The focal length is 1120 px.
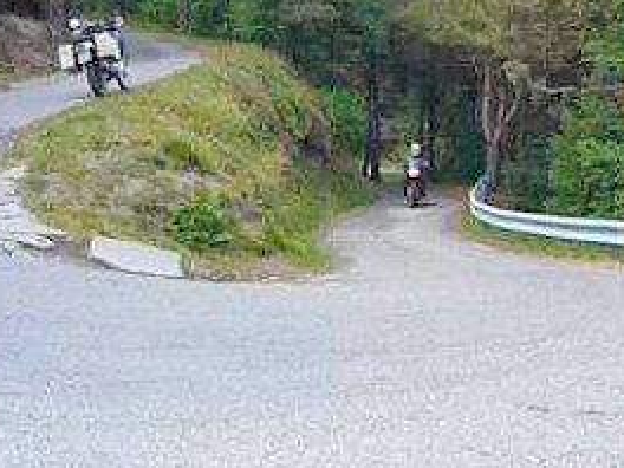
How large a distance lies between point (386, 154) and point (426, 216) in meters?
39.0

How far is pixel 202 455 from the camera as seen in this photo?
5058 millimetres

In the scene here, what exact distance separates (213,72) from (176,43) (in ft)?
45.6

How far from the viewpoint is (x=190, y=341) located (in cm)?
754

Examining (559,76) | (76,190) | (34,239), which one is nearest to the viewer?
(34,239)

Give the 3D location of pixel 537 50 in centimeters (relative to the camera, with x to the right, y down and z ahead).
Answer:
(624, -508, 3101)

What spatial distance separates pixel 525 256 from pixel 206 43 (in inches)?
1083

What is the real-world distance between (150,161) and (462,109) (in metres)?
43.2

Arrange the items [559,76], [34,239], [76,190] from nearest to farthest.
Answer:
[34,239], [76,190], [559,76]

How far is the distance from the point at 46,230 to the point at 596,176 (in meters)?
19.9

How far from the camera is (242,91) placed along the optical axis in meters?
29.8

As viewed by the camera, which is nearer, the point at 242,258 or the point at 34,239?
the point at 34,239

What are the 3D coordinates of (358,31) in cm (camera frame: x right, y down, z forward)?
(192, -844, 4635)

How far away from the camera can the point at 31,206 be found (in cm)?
1274

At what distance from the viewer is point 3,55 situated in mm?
32811

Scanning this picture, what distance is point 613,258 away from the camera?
17495mm

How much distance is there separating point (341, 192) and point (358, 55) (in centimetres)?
1167

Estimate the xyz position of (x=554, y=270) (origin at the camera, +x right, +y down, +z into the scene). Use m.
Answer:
(3.05, 0.44, 14.39)

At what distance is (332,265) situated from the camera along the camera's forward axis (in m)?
16.3

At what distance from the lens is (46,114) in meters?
19.8

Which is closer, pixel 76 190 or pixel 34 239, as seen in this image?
pixel 34 239

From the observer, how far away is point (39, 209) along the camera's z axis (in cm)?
1268
